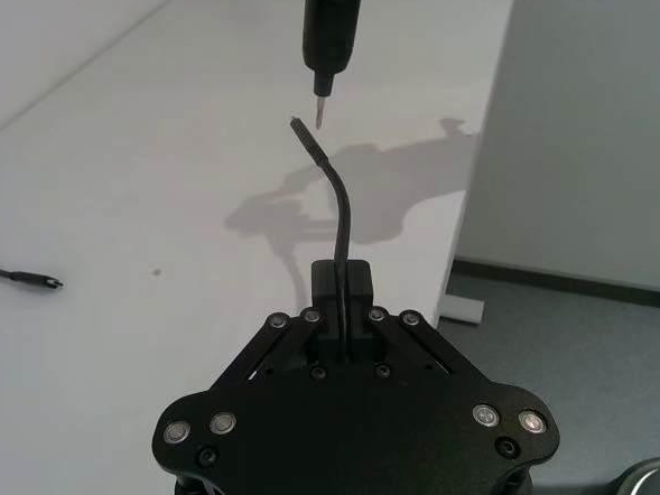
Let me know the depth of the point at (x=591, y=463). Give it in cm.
about 101.2 centimeters
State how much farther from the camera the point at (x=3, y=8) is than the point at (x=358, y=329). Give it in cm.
about 33.5 centimeters
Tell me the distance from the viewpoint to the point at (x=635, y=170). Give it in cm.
about 93.1 centimeters
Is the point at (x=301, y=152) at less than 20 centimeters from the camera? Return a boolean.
false
